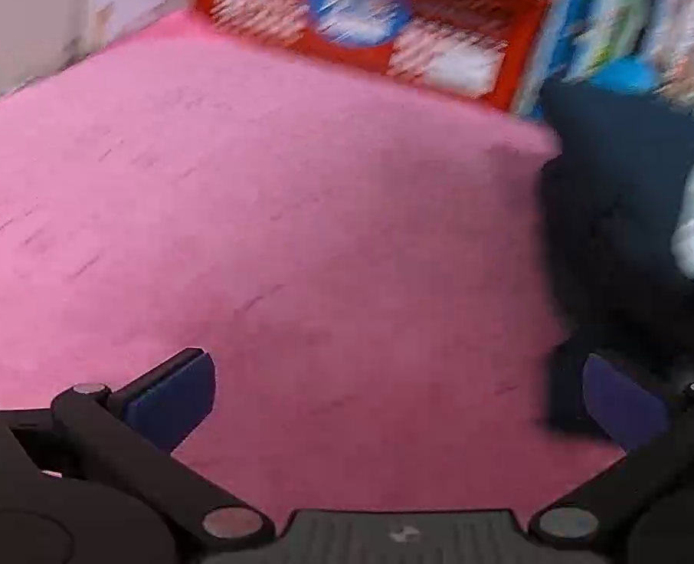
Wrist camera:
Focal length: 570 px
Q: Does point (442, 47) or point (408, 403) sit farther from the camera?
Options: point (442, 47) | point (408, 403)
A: point (442, 47)
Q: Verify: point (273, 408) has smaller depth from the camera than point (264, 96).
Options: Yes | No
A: Yes
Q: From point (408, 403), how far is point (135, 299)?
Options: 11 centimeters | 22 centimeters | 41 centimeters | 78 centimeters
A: 11 centimeters
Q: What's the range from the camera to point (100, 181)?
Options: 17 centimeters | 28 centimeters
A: 28 centimeters
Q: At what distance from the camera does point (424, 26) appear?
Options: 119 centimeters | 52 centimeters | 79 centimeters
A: 52 centimeters
